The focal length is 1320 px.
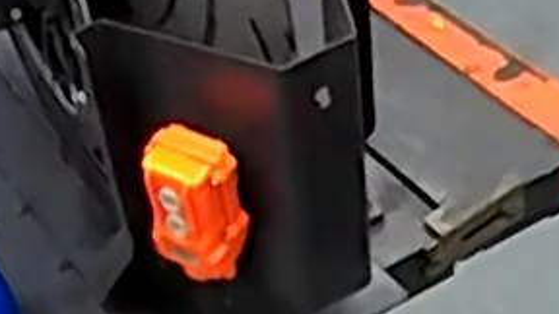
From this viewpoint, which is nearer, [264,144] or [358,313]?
[264,144]

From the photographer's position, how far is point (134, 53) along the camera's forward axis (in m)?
0.93

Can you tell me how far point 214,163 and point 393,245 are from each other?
16.51 inches

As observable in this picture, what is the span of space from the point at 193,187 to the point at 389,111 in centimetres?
53.7

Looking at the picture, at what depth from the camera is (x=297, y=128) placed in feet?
3.04

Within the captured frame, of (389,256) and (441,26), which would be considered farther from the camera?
(441,26)

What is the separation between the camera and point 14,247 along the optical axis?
132.7 cm

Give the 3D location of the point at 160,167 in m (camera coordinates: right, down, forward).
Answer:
(-0.083, 0.007, 0.918)

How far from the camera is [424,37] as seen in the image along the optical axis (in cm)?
154.1

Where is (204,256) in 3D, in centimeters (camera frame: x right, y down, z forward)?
(-5.4, 7.3, 96.2)

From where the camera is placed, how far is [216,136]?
939mm

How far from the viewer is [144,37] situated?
0.92 metres

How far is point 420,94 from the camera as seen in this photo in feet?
4.65

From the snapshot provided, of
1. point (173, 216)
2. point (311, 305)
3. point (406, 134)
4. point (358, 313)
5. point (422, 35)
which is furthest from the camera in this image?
point (422, 35)

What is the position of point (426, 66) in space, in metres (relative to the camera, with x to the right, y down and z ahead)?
(0.159, -0.098, 1.430)

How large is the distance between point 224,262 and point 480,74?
0.61m

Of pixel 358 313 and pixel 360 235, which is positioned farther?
pixel 358 313

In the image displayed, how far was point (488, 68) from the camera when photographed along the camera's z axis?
1.50 m

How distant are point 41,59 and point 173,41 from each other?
1.070 feet

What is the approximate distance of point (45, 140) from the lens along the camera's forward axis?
4.817 ft

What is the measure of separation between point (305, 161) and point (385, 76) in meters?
0.50

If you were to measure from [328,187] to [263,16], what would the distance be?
0.14 meters

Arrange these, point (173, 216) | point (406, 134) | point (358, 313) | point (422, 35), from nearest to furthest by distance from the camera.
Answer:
point (173, 216) → point (358, 313) → point (406, 134) → point (422, 35)
